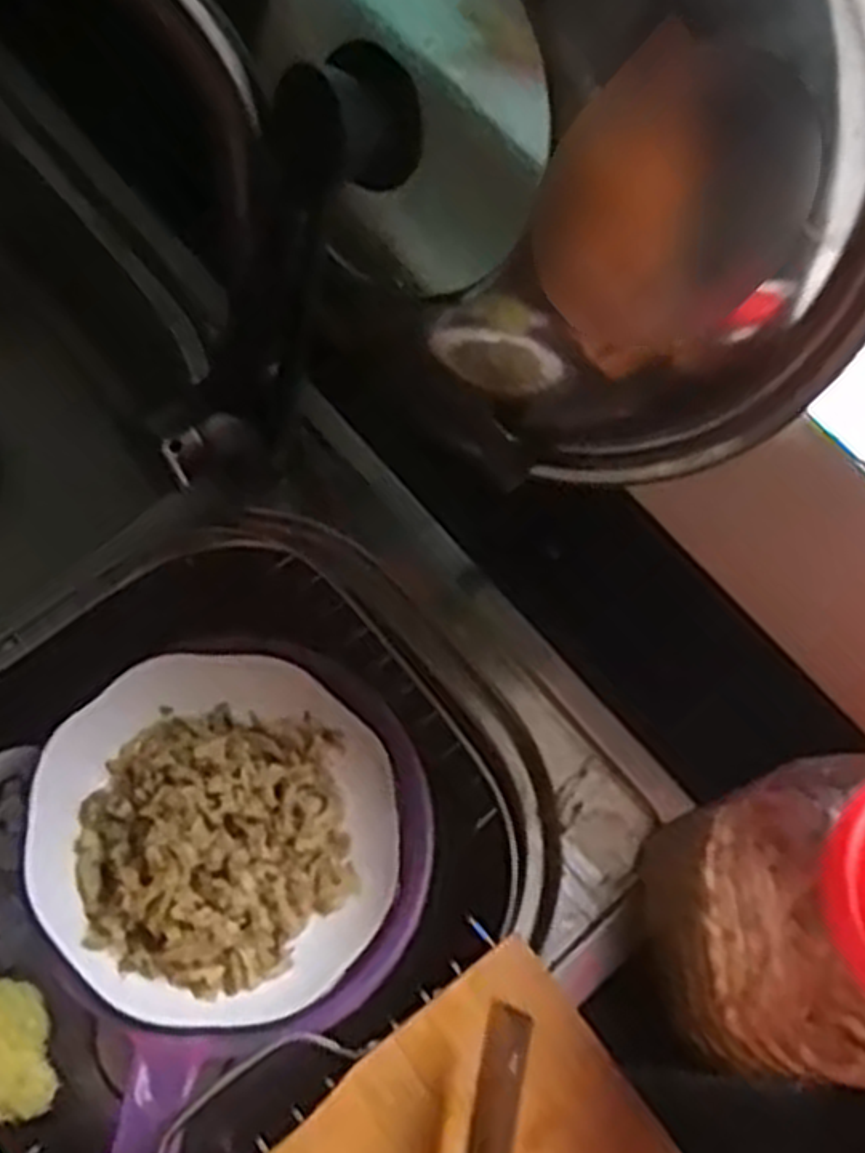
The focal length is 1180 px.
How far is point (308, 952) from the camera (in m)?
0.585
